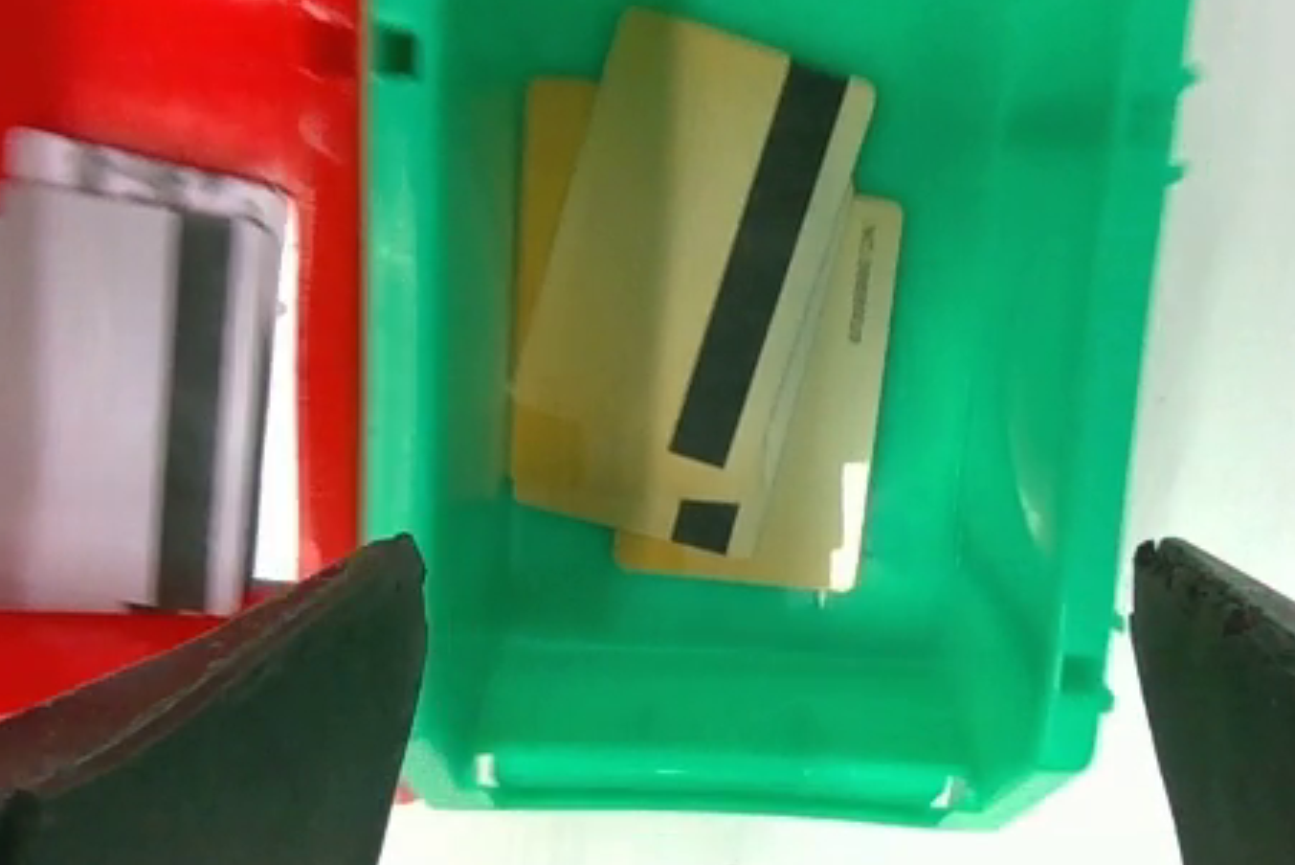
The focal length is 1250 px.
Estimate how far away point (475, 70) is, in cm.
20.7
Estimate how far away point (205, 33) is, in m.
0.246
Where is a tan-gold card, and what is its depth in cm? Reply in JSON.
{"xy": [719, 145], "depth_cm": 25.2}
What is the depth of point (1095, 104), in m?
0.205
